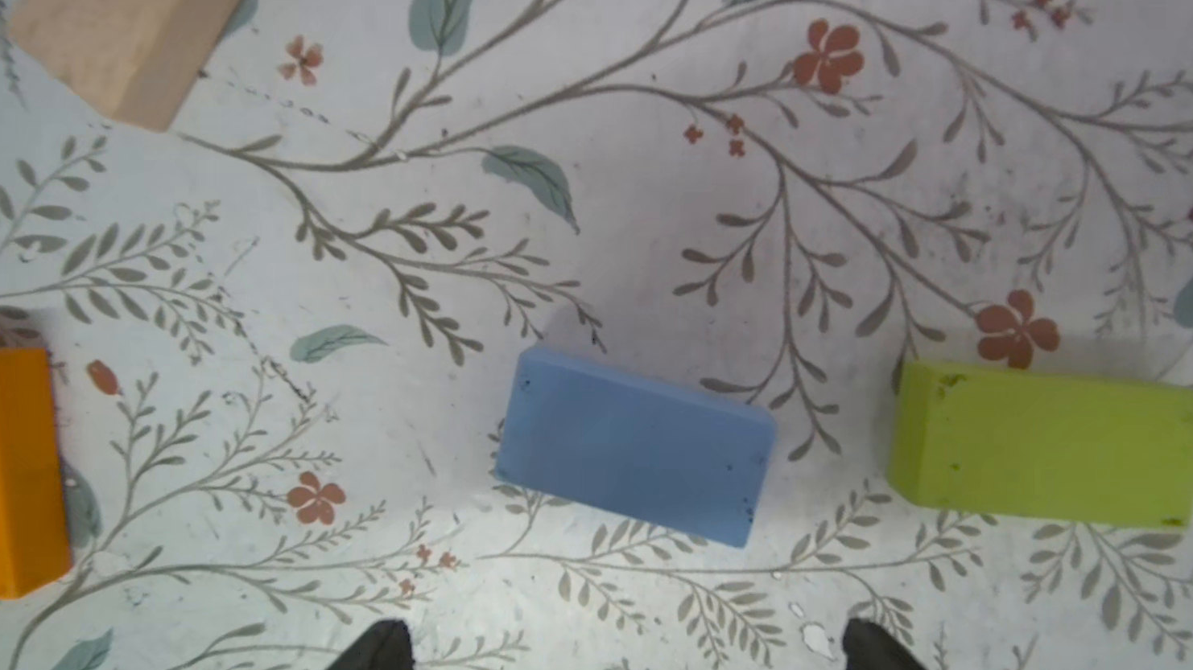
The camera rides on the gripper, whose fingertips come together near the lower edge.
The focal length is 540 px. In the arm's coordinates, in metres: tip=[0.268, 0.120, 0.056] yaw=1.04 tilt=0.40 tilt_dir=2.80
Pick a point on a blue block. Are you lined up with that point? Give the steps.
Blue block: pixel (634, 441)
Spot straight below the gripper: (636, 542)
Gap right in the picture ≈ 0.000 m
Gap up in the picture ≈ 0.029 m
Picture right, in the arm's axes = (cos(yaw), sin(yaw)) = (cos(1.04), sin(1.04)) = (0.506, 0.862)
Picture up, in the arm's axes = (-sin(yaw), cos(yaw)) = (-0.862, 0.506)
Move = gap right · picture right + gap up · picture up = 0.000 · (0.506, 0.862) + 0.029 · (-0.862, 0.506) = (-0.025, 0.015) m
Target = tip + move = (0.268, 0.120) + (-0.025, 0.015) = (0.243, 0.135) m
Length of the move = √((-0.025)² + 0.015²) = 0.029 m
Lined up (within 0.02 m)? 0.029 ≥ 0.02, so no
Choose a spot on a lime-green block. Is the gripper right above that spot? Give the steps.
Lime-green block: pixel (1049, 441)
Spot straight below the gripper: (636, 542)
Gap right in the picture ≈ 0.092 m
Gap up in the picture ≈ 0.029 m
Picture right, in the arm's axes = (cos(yaw), sin(yaw)) = (cos(1.04), sin(1.04)) = (0.506, 0.862)
Picture up, in the arm's axes = (-sin(yaw), cos(yaw)) = (-0.862, 0.506)
Move = gap right · picture right + gap up · picture up = 0.092 · (0.506, 0.862) + 0.029 · (-0.862, 0.506) = (0.022, 0.094) m
Target = tip + move = (0.268, 0.120) + (0.022, 0.094) = (0.290, 0.214) m
Length of the move = √(0.022² + 0.094²) = 0.097 m
Lined up (within 0.02 m)? 0.097 ≥ 0.02, so no
